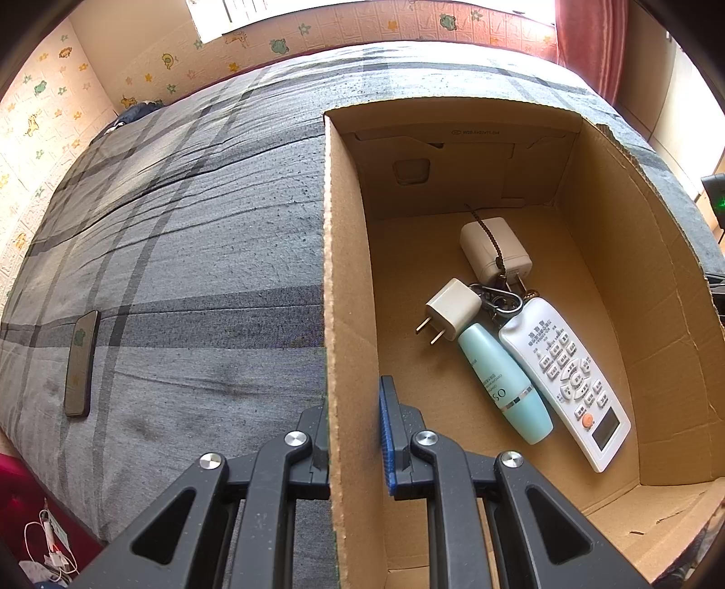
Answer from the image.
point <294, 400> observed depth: 0.186 metres
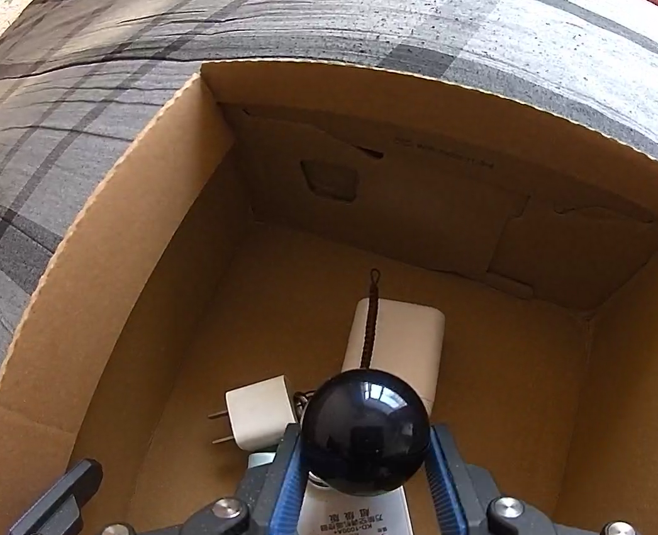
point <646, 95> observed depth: 0.289 metres
